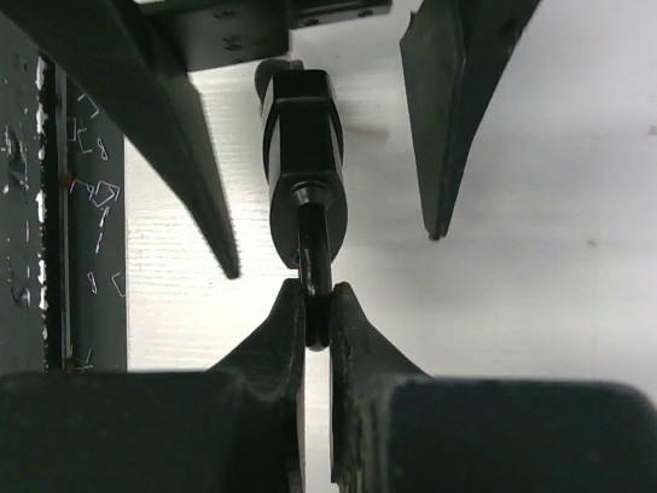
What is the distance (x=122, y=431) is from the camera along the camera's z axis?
32mm

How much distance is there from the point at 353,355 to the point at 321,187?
2.50 inches

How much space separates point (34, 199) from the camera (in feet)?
0.81

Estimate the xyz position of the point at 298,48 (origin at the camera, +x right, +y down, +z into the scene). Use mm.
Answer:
(-15, -100, 235)

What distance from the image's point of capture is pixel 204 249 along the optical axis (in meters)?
0.24

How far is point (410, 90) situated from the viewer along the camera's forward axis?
175 millimetres

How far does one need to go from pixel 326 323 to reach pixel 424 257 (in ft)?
0.46

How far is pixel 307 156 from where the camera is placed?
0.456 ft

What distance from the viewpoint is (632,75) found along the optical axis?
22.6 cm

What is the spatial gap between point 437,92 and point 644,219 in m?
0.15

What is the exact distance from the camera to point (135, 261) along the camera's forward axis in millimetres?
248

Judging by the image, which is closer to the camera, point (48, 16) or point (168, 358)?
point (48, 16)

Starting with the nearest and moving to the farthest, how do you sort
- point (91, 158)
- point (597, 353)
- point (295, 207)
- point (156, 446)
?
point (156, 446) → point (295, 207) → point (597, 353) → point (91, 158)

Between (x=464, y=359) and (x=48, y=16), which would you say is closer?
(x=48, y=16)

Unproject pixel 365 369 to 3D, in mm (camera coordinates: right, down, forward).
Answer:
(6, 21, 81)

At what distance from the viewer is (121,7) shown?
0.10m

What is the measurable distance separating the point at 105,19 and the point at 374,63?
16.2cm

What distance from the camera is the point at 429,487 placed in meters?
0.03

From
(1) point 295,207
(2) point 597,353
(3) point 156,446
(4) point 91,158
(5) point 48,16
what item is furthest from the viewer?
(4) point 91,158

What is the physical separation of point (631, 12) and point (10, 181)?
327 millimetres

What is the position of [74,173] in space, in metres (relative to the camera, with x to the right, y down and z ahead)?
(-0.144, -0.042, 0.264)

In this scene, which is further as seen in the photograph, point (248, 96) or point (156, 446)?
point (248, 96)

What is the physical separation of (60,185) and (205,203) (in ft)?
0.53
